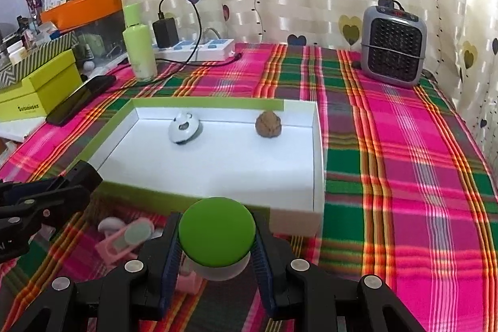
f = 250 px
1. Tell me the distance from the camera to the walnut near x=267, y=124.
About 10.1 inches
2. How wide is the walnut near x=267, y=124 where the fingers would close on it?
About 1.1 inches
